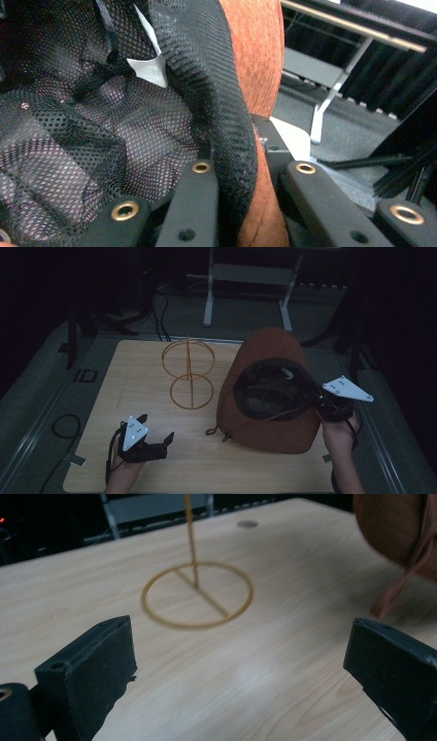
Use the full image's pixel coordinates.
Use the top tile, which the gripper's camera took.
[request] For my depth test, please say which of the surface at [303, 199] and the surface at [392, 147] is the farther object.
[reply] Probably the surface at [392, 147].
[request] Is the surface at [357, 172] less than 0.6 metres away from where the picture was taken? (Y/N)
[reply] N
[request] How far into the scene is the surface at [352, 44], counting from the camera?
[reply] Its depth is about 1.73 metres.
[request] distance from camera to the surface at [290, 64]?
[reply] Around 1.69 metres.
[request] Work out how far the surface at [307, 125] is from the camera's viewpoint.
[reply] It's 1.63 metres away.
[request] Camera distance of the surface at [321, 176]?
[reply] It's about 0.07 metres away.
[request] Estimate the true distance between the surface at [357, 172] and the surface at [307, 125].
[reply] Just about 0.45 metres.
